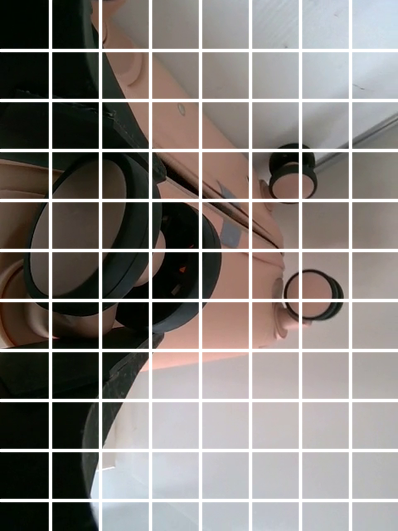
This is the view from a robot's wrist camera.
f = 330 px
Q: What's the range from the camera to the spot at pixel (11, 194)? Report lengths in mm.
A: about 127 mm
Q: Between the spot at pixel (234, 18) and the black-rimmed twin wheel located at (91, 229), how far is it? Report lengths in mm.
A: about 233 mm
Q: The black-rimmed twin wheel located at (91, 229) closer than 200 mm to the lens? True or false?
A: true
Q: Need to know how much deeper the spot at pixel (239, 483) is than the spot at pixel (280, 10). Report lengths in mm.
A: about 276 mm
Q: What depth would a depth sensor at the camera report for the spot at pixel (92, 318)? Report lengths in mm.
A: about 106 mm
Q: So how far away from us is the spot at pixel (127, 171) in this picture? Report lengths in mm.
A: about 88 mm
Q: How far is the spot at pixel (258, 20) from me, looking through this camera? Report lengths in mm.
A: about 235 mm
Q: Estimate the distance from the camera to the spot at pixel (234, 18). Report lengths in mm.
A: about 234 mm
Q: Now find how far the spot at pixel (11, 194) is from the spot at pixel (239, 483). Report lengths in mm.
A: about 547 mm
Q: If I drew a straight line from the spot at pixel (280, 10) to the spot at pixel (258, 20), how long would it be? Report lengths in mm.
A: about 16 mm
